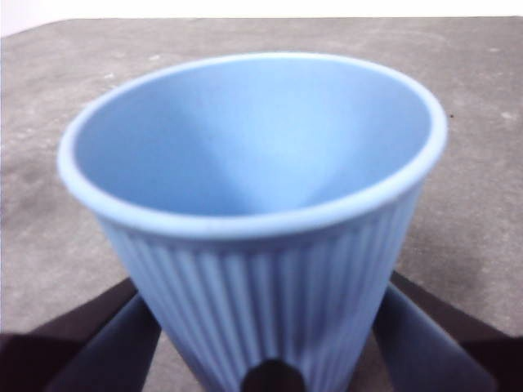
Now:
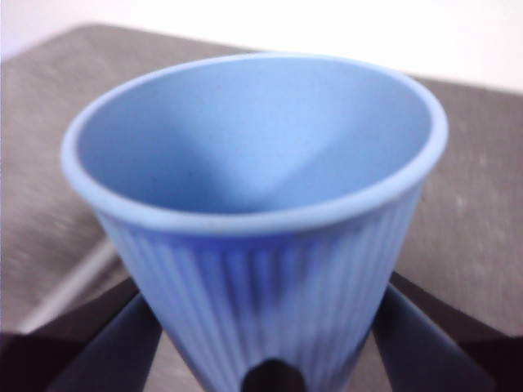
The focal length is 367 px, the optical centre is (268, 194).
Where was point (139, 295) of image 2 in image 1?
on the gripper
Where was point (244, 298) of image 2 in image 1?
moved
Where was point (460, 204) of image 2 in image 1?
[504, 120]
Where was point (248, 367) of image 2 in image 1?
moved
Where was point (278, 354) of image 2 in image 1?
moved
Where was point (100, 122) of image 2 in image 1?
moved
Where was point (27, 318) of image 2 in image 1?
out of view
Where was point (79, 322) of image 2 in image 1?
on the gripper
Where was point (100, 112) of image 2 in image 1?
moved
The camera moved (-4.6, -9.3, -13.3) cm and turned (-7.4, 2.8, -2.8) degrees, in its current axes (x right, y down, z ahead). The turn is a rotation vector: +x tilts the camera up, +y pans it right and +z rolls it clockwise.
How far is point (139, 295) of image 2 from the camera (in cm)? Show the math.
In image 1: it moves with the camera, so can't triangulate
Depth by eye ≈ 9.9 cm
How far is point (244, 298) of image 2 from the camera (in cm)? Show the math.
In image 1: it moved, so can't triangulate
Depth by eye ≈ 6.3 cm
